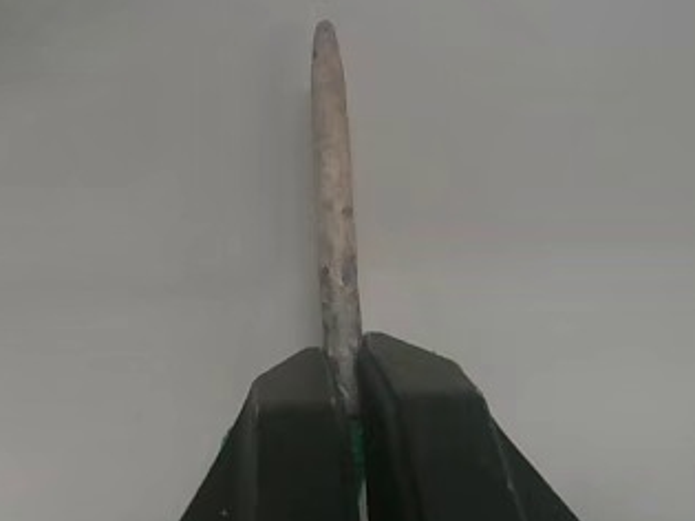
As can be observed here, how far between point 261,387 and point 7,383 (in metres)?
0.041

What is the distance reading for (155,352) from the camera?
0.104 m

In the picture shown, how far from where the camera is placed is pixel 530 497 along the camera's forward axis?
0.232ft

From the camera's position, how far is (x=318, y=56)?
0.122 metres

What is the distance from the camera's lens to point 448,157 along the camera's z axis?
11.5 centimetres

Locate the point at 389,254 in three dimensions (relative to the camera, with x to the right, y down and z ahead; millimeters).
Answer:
(5, -1, 109)

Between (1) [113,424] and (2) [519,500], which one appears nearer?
(2) [519,500]

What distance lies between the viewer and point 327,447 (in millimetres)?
71

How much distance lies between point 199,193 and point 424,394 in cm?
4.9

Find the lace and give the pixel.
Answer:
(332, 184)

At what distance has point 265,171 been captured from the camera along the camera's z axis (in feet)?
0.377

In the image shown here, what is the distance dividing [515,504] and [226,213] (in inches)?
2.32

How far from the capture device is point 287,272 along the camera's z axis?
108 millimetres

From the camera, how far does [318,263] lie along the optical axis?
0.355 ft

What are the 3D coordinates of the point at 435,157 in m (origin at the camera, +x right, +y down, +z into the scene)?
(0.011, -0.013, 0.115)
